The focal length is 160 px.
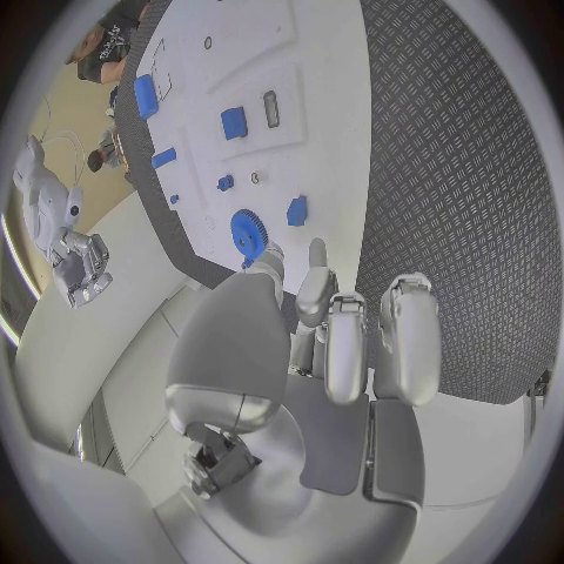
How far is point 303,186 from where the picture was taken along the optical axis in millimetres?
133

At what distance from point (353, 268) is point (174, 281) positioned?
1535 mm

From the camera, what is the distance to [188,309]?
3.729ft

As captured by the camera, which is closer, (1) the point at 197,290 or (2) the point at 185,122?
(2) the point at 185,122

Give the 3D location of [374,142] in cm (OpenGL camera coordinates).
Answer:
(6.6, 8.3, -8.8)

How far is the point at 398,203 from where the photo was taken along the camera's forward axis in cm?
10.3

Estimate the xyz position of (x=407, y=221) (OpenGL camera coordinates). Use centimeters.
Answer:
(10.3, 4.2, -10.6)

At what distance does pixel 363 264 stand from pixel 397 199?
0.210 ft

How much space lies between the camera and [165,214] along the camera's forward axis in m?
0.333

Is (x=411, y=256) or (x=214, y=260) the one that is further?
(x=214, y=260)

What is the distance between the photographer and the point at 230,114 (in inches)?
4.05

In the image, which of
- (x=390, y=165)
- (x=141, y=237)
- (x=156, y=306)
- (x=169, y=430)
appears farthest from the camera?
(x=156, y=306)

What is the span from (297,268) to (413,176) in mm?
148

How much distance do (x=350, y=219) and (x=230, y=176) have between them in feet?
0.452

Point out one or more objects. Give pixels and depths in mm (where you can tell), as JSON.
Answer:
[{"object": "task board", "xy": [319, 71]}, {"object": "blue gear", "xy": [247, 235], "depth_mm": 190}]

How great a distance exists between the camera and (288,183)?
0.454 ft

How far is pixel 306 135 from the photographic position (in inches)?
4.10

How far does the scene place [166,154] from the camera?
0.526ft
